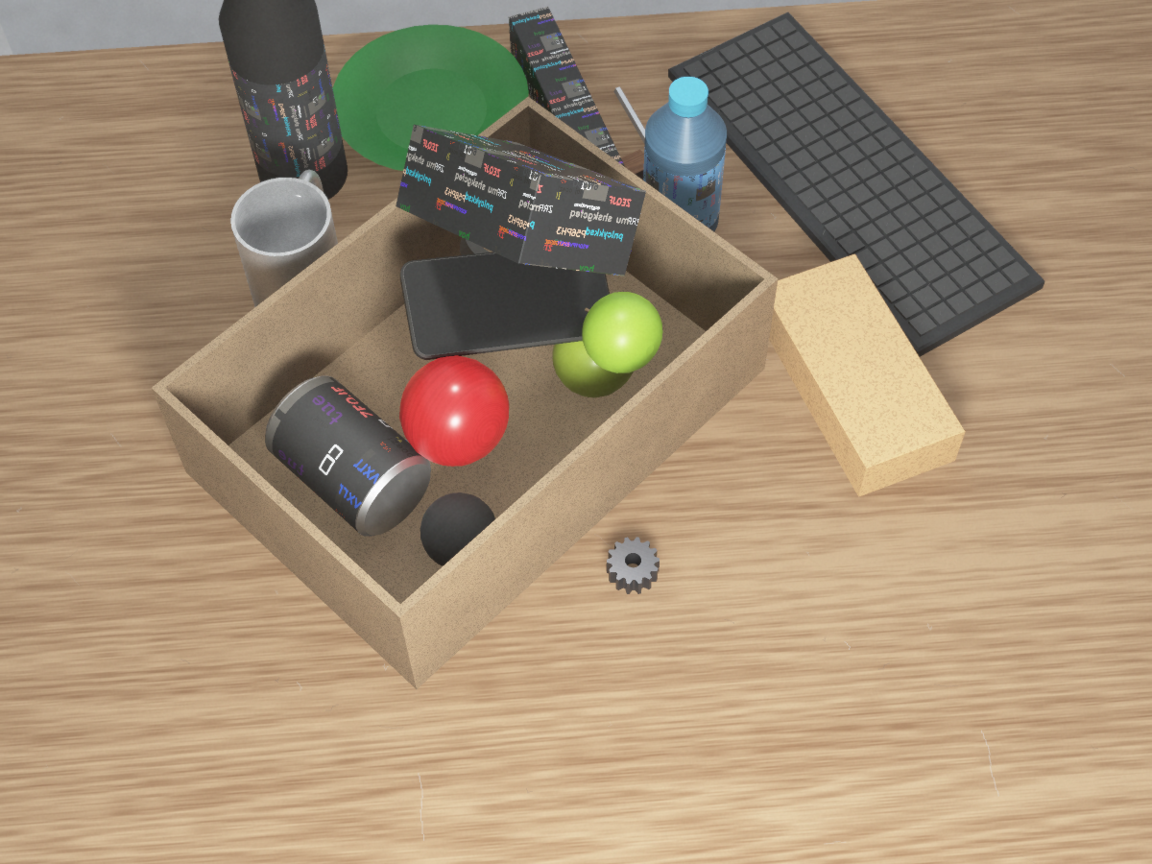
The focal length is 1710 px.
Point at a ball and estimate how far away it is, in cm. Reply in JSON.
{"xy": [453, 524], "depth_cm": 122.7}
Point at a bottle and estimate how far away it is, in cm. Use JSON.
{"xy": [687, 151], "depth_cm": 133.1}
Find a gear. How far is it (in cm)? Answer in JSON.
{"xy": [633, 574], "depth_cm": 125.0}
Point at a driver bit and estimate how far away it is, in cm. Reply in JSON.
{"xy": [631, 112], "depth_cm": 149.7}
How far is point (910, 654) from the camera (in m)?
1.234
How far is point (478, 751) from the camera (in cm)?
119.9
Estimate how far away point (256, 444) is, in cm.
132.8
